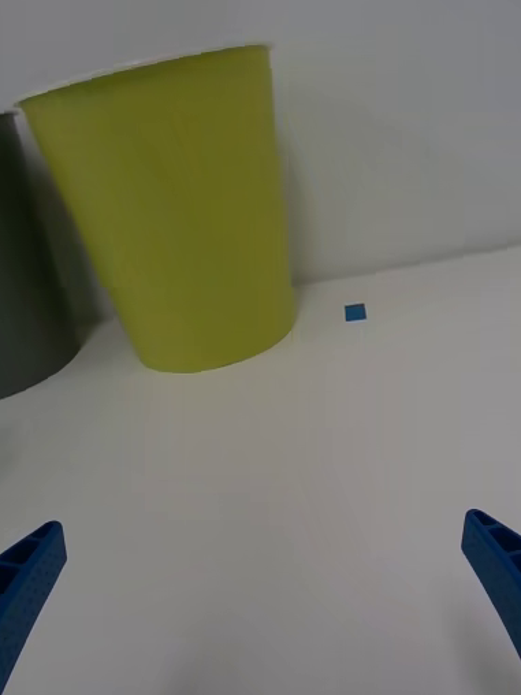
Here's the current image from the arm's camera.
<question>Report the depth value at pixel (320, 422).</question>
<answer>About 36 centimetres from the camera.</answer>
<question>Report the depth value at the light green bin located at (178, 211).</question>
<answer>About 40 centimetres from the camera.</answer>
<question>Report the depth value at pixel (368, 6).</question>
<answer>About 49 centimetres from the camera.</answer>
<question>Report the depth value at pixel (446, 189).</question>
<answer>About 56 centimetres from the camera.</answer>
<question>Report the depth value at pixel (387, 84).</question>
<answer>About 52 centimetres from the camera.</answer>
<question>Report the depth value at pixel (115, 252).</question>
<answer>About 43 centimetres from the camera.</answer>
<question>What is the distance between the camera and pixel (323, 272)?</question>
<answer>Approximately 61 centimetres.</answer>
